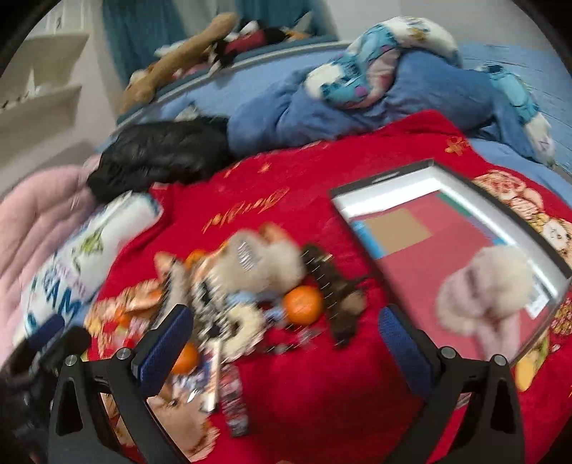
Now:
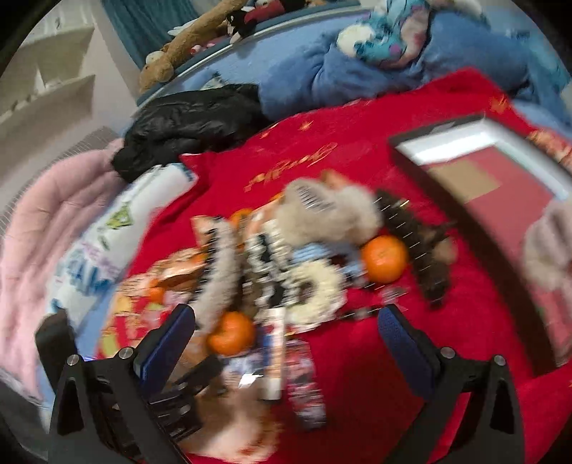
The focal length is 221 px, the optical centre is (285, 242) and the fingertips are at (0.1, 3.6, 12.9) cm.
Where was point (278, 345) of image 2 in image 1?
[214, 368]
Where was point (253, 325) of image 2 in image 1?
[198, 352]
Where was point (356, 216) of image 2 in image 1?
[272, 274]
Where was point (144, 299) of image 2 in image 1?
[113, 322]
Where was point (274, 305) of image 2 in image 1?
[213, 337]
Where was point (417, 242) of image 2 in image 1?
[330, 293]
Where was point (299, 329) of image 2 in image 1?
[229, 358]
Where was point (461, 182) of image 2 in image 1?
[384, 236]
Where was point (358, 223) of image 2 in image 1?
[277, 278]
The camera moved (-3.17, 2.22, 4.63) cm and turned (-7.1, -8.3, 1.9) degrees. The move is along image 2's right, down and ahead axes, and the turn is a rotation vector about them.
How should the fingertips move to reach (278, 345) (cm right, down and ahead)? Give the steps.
In image 1: (214, 368)
Lens distortion: too large to triangulate
Depth by eye ≈ 15.7 cm
Right of the camera ≈ -0.5 cm
Down from the camera ≈ 7.9 cm
Offset = (right, down, depth) - fingertips = (-0.5, 7.9, 15.7) - (0.1, 3.6, 12.9) = (-0.6, 4.3, 2.8) cm
If I closed now, would that point be between the fingertips? no
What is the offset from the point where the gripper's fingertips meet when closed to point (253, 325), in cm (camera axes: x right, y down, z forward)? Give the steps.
In image 1: (198, 352)
Lens distortion: too large to triangulate
Depth by eye ≈ 17.6 cm
Right of the camera ≈ -2.7 cm
Down from the camera ≈ 7.0 cm
Offset = (right, down, depth) - fingertips = (-2.7, 7.0, 17.6) - (0.1, 3.6, 12.9) = (-2.8, 3.4, 4.7) cm
If I closed now, would that point be between the fingertips? no
